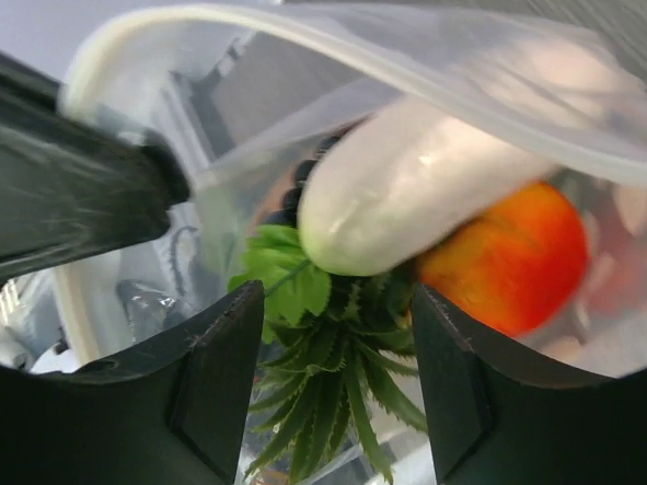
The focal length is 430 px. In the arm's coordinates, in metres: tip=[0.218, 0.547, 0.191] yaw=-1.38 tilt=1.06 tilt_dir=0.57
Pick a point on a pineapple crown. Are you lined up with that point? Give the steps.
Pineapple crown: pixel (342, 361)
Going straight down, the gripper lands at: (386, 288)
Gap right in the image ≈ -0.014 m
Gap up in the image ≈ -0.030 m
Image right, in the arm's axes = (cos(yaw), sin(yaw)) = (cos(-1.38), sin(-1.38)) = (0.190, -0.982)
Image up, in the arm's axes = (-sin(yaw), cos(yaw)) = (0.982, 0.190)
Move = gap right · image right + gap up · image up = -0.014 · (0.190, -0.982) + (-0.030) · (0.982, 0.190) = (-0.032, 0.008) m
Goal = tip + move = (0.218, 0.547) + (-0.032, 0.008) = (0.186, 0.555) m
Length of the move = √((-0.032)² + 0.008²) = 0.033 m
Lined up (within 0.02 m)? 0.033 ≥ 0.02, so no
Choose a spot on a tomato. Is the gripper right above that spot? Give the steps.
Tomato: pixel (517, 257)
Going straight down, the gripper lands at: (386, 288)
Gap right in the image ≈ 0.049 m
Gap up in the image ≈ 0.013 m
Image right, in the arm's axes = (cos(yaw), sin(yaw)) = (cos(-1.38), sin(-1.38)) = (0.190, -0.982)
Image up, in the arm's axes = (-sin(yaw), cos(yaw)) = (0.982, 0.190)
Move = gap right · image right + gap up · image up = 0.049 · (0.190, -0.982) + 0.013 · (0.982, 0.190) = (0.022, -0.046) m
Goal = tip + move = (0.218, 0.547) + (0.022, -0.046) = (0.240, 0.501) m
Length of the move = √(0.022² + (-0.046)²) = 0.051 m
Lined up (within 0.02 m)? 0.051 ≥ 0.02, so no
